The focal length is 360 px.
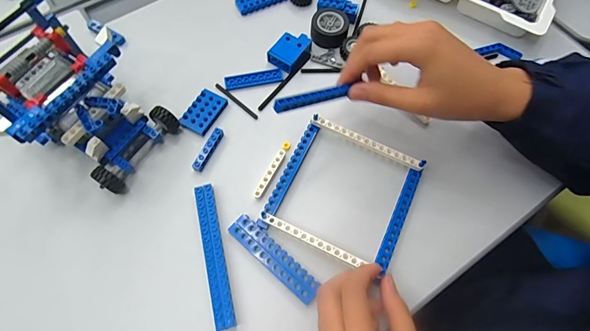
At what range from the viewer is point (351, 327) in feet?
0.82

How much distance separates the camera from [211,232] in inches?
12.54

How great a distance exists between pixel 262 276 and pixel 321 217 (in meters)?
0.08

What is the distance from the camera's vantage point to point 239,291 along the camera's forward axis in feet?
1.02

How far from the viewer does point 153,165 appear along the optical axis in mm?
354

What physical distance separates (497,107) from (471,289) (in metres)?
0.23

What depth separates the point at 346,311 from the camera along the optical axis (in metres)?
0.26

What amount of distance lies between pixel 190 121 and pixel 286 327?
0.22 metres

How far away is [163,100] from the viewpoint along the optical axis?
0.40 metres

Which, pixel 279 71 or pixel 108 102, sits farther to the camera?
pixel 279 71

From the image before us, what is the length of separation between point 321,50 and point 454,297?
12.89 inches

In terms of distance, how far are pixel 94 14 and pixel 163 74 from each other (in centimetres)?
12.5

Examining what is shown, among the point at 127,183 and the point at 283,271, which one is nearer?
the point at 283,271

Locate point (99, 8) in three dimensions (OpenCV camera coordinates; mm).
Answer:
(-240, -193, 439)

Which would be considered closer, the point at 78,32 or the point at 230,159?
the point at 230,159

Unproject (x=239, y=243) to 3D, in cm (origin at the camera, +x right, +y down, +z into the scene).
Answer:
(-5.0, 7.0, 32.4)

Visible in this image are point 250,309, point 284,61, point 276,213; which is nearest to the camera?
point 250,309

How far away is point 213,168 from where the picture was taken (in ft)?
1.17

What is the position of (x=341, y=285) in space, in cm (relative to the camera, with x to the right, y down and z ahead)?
(3.5, 9.2, 27.3)

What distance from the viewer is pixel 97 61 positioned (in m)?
0.30

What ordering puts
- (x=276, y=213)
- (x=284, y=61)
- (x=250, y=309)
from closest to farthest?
(x=250, y=309) < (x=276, y=213) < (x=284, y=61)

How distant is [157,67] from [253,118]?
0.13 meters

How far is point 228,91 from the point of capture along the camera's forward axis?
0.39m
